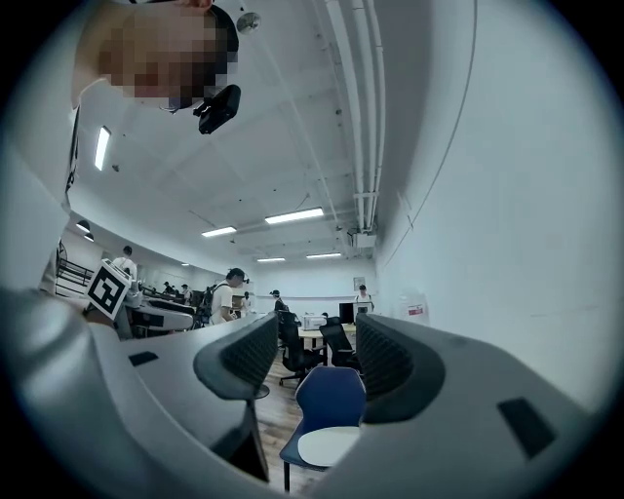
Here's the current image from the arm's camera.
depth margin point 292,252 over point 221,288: 443cm
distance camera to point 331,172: 284cm
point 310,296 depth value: 558cm
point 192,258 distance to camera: 458cm
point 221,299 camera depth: 158cm
